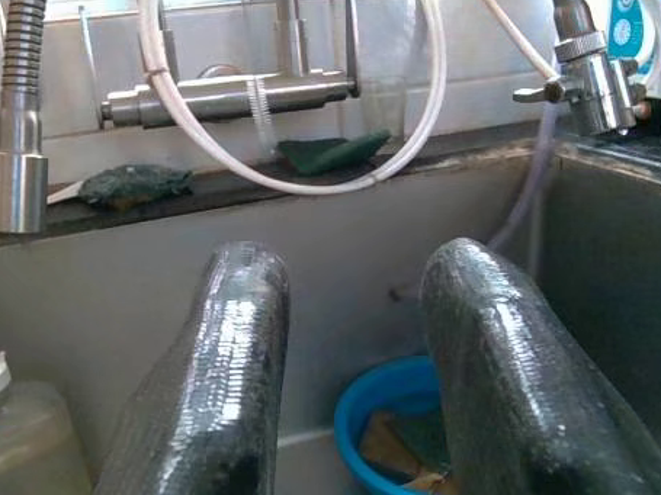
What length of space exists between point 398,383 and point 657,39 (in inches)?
11.97

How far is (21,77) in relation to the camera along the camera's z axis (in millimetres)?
227

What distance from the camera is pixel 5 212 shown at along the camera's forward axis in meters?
0.225

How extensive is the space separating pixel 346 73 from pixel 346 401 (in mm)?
254

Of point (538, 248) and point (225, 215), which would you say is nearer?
point (225, 215)

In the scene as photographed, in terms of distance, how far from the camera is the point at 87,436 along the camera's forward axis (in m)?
0.413

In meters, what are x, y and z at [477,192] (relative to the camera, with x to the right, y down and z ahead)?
(0.118, -0.045, 0.467)

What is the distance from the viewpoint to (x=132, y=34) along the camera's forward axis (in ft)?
1.298

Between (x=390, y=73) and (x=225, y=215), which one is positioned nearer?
(x=225, y=215)

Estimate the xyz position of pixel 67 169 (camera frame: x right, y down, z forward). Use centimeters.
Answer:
(-19.2, -5.7, 41.1)

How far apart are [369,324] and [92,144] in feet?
0.835

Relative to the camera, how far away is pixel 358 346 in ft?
1.557

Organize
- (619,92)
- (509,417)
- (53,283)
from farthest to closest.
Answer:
(53,283)
(619,92)
(509,417)

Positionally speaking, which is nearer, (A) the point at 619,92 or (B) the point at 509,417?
(B) the point at 509,417

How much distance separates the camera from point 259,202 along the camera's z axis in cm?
40.7

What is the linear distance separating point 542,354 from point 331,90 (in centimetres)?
37.2

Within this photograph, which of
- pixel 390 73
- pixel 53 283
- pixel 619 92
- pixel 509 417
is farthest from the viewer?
pixel 390 73

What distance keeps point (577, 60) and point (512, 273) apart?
0.254m

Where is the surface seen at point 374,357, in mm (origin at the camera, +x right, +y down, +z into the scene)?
(36, 92, 484)

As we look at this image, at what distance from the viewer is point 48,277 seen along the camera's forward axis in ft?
1.223

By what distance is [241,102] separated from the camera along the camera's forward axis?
0.389 m

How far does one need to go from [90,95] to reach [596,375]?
0.404m

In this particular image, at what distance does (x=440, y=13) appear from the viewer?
0.470 m
